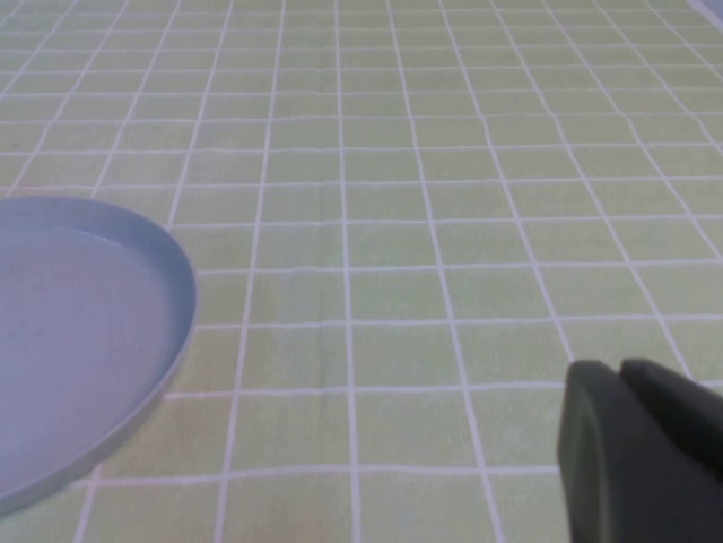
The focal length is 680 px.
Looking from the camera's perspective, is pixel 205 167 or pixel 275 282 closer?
pixel 275 282

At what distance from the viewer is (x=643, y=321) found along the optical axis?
33.6cm

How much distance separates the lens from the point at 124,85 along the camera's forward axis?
1.717 ft

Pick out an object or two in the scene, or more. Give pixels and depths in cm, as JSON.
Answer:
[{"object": "grey-blue plate", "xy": [168, 307], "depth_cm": 33.2}]

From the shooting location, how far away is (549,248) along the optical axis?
0.38m

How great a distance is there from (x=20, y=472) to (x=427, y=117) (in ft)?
1.14

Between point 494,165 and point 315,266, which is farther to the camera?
point 494,165

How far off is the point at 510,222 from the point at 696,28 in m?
0.37

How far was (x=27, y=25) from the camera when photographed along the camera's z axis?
0.61m

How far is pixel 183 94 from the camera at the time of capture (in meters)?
0.51

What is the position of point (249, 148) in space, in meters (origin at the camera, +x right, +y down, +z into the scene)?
(-0.073, -0.091, 0.454)

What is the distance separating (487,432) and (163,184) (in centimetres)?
25.2

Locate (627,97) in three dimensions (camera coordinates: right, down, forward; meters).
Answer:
(0.201, -0.141, 0.517)

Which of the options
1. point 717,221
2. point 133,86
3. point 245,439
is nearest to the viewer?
point 245,439

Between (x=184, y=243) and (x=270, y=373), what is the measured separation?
11.0 centimetres

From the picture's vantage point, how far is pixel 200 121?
482 millimetres

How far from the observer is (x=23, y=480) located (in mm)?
263

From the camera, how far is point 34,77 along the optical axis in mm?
532
